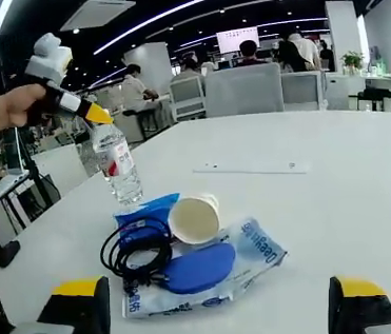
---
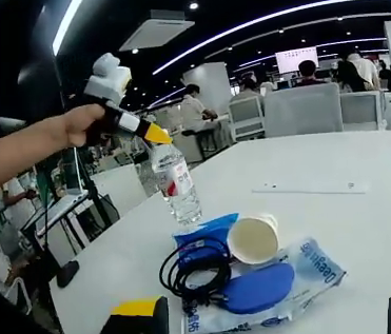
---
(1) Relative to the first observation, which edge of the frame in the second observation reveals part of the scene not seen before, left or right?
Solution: left
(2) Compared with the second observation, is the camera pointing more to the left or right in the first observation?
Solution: right
